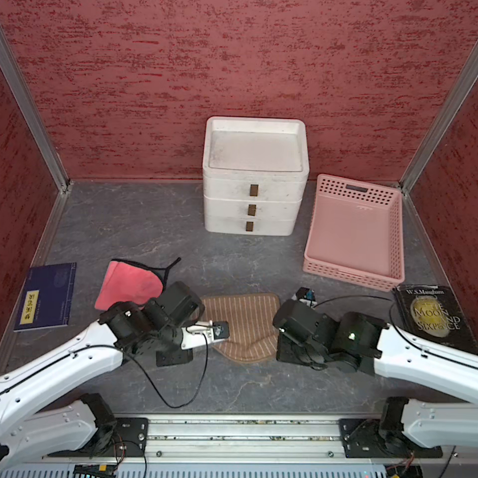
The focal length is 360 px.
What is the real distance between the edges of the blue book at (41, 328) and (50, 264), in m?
0.177
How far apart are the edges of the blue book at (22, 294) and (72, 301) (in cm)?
13.4
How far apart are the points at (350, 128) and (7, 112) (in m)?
0.978
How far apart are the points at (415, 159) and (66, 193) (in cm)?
117.4
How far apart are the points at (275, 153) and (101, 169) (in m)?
0.613
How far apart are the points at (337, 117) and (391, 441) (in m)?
0.815
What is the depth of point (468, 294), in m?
0.972
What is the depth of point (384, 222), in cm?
113.6
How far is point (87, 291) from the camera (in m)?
0.972
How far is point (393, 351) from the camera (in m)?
0.506
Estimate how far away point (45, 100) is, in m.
1.032
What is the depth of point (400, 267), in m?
0.946
